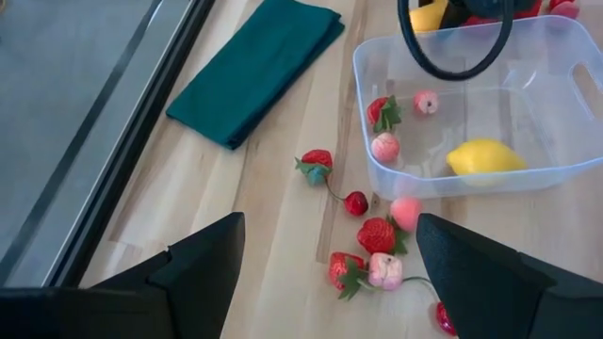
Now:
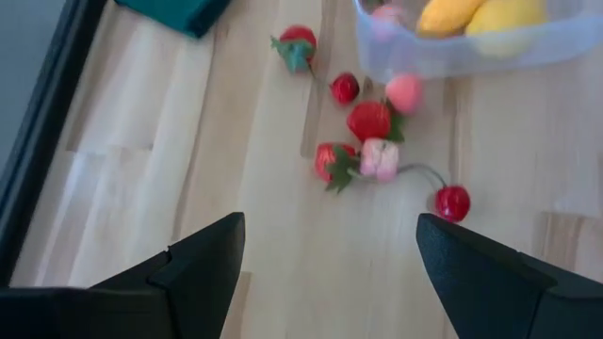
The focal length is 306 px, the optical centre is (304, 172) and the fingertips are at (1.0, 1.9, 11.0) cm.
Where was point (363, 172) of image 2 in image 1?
[371, 283]
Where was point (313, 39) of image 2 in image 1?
[330, 161]
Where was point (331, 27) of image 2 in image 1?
[345, 147]
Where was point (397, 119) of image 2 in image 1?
[400, 234]
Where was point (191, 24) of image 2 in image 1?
[228, 141]
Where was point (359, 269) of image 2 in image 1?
out of view
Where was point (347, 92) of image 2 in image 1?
[357, 208]
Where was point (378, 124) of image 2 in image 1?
[384, 241]
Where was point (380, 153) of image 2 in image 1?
[386, 267]
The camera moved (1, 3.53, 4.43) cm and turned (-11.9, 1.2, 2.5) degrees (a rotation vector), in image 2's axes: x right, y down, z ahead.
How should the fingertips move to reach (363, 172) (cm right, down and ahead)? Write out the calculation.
Same point in image 1: (371, 283)
Lens distortion: small
Without the rotation = (371, 283) rotated by (11.9, -1.2, -2.5) degrees = (364, 212)
Parallax in y = 212 − 172 = 40 px
Pixels from centre = 212 − 172 = 40 px
Depth = (focal length × move down − pixels from centre × move ahead) ÷ parallax = (306 × 3.53 − 40 × 4.43) ÷ 40 = (1080.18 − 177.2) ÷ 40 = 902.98 ÷ 40 = 22.6 cm
Right of the camera = (x − centre x) × depth ÷ focal length = (363 − 304) × 22.6 ÷ 306 = 4.4 cm
Down from the camera = (y − centre y) × depth ÷ focal length = (172 − 172) × 22.6 ÷ 306 = 0.0 cm
From the fingertips = (right, down, depth) − fingertips = (4.4, 0.0, 22.6) − (1.0, 1.9, 11.0) = (3.4, -1.9, 11.6) cm
Would closing now pinch that exact spot? no
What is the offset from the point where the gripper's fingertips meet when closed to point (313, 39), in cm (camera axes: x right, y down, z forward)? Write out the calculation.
Same point in image 1: (330, 161)
Lens distortion: small
Without the rotation = (330, 161) rotated by (11.9, -1.2, -2.5) degrees = (322, 95)
Parallax in y = 95 − 39 = 56 px
Pixels from centre = 95 − 172 = -77 px
Depth = (focal length × move down − pixels from centre × move ahead) ÷ parallax = (306 × 3.53 − (-77) × 4.43) ÷ 56 = (1080.18 − (-341.11)) ÷ 56 = 1421.29 ÷ 56 = 25.4 cm
Right of the camera ≈ 0.8 cm
Down from the camera ≈ -11.2 cm
From the fingertips = (right, down, depth) − fingertips = (0.8, -11.2, 25.4) − (1.0, 1.9, 11.0) = (-0.2, -13.1, 14.4) cm
Would closing now pinch that exact spot? no
